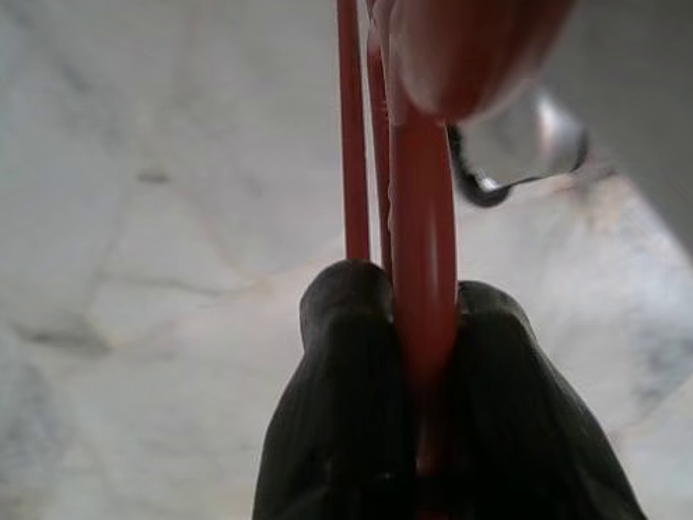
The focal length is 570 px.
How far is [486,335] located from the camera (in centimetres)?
7.3

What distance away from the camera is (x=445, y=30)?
0.243 feet

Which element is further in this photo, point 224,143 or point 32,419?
point 32,419

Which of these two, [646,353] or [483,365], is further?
[646,353]

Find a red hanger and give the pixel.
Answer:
[422,250]

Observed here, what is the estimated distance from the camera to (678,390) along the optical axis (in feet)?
2.28

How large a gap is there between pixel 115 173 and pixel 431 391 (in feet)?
2.07

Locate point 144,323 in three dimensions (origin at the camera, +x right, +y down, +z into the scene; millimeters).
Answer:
(-242, 75, 695)

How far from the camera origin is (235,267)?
0.66 metres

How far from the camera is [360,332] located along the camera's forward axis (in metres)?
0.07

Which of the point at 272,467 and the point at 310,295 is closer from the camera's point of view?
the point at 272,467

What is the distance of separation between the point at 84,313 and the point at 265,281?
0.752 ft

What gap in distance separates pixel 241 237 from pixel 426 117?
22.97 inches

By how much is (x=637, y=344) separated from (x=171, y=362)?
56.4 centimetres

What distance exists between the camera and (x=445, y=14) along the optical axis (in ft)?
0.24

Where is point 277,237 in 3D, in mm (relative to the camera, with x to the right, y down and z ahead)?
(-76, -26, 645)

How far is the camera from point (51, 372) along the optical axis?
2.411ft

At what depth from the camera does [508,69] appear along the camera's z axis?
7.6 cm
